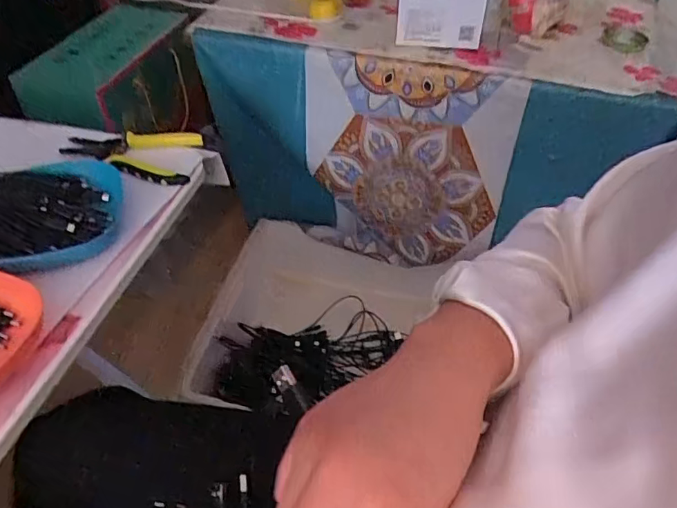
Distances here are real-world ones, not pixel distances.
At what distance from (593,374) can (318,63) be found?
62.0cm

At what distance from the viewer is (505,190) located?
0.85 meters

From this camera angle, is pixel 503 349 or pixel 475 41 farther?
pixel 475 41

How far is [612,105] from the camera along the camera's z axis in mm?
702

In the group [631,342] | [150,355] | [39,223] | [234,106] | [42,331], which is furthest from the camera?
[150,355]

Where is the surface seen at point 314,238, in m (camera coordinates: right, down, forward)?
(-0.045, -0.029, 1.007)

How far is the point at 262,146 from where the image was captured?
3.084 ft

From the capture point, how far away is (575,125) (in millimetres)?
737

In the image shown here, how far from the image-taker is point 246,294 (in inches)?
43.04

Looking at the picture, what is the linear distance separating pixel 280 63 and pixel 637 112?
1.614ft

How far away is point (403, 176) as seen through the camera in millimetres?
854

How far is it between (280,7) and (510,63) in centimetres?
39.4

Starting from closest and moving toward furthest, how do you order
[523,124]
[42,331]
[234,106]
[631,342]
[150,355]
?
1. [631,342]
2. [42,331]
3. [523,124]
4. [234,106]
5. [150,355]

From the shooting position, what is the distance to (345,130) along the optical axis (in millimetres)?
804

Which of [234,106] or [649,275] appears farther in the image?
[234,106]

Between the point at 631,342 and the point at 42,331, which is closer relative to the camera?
the point at 631,342

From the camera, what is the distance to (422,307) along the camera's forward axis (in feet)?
3.84

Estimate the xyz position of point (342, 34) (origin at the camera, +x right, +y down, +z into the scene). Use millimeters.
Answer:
(6, -325, 791)

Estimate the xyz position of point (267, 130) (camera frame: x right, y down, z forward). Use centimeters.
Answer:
(-11.8, -20.6, 89.2)

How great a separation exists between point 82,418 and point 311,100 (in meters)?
0.56

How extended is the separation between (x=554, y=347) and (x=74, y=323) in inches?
14.57

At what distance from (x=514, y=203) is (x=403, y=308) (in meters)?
0.39

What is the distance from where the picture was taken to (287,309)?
1122 mm
